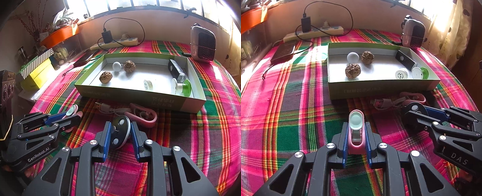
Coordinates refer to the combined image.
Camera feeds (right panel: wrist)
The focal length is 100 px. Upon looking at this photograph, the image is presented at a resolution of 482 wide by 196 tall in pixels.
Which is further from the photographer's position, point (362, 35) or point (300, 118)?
point (362, 35)

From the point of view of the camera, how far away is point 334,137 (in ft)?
0.30

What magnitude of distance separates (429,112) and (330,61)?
224 millimetres

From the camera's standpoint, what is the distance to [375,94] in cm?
17.2

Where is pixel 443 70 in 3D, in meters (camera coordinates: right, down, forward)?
(0.349, -0.115, 0.329)

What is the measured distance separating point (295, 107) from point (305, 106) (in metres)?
0.02

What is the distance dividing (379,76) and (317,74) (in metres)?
0.13

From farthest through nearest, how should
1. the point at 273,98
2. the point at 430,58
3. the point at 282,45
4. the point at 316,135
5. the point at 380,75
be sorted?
1. the point at 430,58
2. the point at 282,45
3. the point at 380,75
4. the point at 273,98
5. the point at 316,135

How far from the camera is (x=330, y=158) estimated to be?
67 mm

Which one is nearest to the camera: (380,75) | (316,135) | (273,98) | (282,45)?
(316,135)

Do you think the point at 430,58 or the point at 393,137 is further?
the point at 430,58

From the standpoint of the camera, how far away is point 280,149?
9.5cm

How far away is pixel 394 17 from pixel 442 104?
0.56m

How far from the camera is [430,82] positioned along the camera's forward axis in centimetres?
18.4

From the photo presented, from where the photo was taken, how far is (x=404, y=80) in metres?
0.16

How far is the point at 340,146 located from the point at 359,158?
0.162ft

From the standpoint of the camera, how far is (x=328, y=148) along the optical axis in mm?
73

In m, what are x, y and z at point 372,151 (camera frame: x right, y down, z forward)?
(0.009, 0.042, 0.074)

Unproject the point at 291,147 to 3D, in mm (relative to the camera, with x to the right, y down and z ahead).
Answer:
(-89, 64, 102)

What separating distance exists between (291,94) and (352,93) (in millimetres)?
108

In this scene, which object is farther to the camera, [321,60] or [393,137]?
[321,60]

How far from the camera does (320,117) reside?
0.14 meters

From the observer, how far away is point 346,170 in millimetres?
99
